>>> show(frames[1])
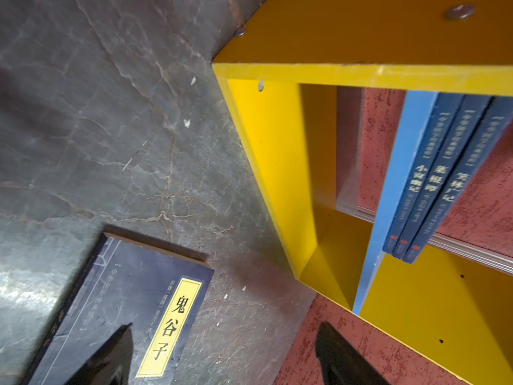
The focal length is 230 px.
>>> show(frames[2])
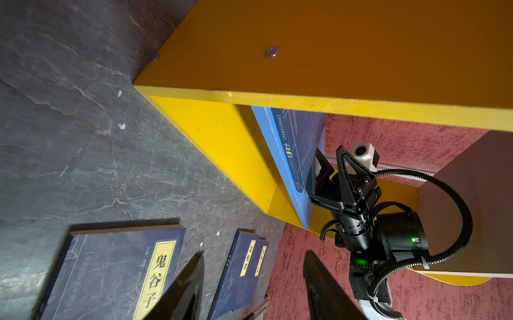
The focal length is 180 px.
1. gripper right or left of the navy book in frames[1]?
Left
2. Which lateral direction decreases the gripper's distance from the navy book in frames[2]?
Left
